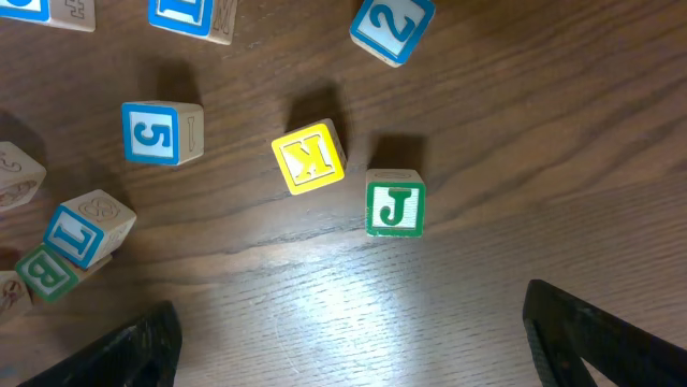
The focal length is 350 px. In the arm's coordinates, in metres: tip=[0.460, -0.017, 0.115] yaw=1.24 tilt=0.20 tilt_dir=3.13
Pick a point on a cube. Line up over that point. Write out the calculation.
Cube: at (308, 151)
Spot straight below the gripper: (353, 202)
Offset right in the picture ≈ -0.023 m
Offset up in the picture ≈ 0.036 m
Picture right, in the arm's axes = (cos(yaw), sin(yaw)) = (cos(1.24), sin(1.24)) = (0.325, 0.946)
Picture up, in the arm's axes = (-sin(yaw), cos(yaw)) = (-0.946, 0.325)
Move = offset right × picture right + offset up × picture up = -0.023 × (0.325, 0.946) + 0.036 × (-0.946, 0.325) = (-0.042, -0.010) m
Target = tip + move = (0.460, -0.017) + (-0.042, -0.010) = (0.418, -0.027) m
Length of the move = √((-0.042)² + (-0.010)²) = 0.043 m
Lined up already (within 0.02 m)? 0.043 ≥ 0.02, so no
